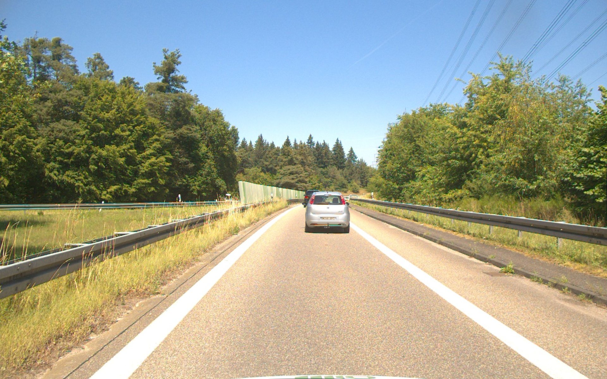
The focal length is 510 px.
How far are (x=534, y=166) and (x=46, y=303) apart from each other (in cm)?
2481

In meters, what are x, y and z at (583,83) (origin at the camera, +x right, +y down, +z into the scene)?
(18.17, -6.49, 33.71)

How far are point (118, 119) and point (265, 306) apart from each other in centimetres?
5978

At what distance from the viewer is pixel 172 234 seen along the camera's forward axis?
1129 centimetres

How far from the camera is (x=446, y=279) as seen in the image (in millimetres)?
9108

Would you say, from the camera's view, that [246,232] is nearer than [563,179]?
Yes

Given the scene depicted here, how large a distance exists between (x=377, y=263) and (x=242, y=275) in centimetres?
315

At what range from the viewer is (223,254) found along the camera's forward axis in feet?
39.6

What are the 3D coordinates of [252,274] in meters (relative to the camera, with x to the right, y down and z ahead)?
(-1.04, 1.55, 9.38)

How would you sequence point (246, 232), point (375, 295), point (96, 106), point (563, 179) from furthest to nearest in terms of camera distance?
point (96, 106), point (563, 179), point (246, 232), point (375, 295)

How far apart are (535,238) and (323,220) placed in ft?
24.1

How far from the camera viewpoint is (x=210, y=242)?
1335cm

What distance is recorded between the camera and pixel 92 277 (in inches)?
265

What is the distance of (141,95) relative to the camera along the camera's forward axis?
7201cm

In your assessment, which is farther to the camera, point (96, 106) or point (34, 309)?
point (96, 106)

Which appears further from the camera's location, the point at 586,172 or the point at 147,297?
the point at 586,172

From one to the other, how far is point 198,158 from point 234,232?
183 feet

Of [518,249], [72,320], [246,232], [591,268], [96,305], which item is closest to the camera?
[72,320]

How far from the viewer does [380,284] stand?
8538 mm

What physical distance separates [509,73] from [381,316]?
107ft

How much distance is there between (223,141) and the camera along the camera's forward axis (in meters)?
73.0

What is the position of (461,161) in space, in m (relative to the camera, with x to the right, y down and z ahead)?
(10.48, -1.61, 34.88)

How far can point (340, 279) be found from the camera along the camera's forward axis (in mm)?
8892
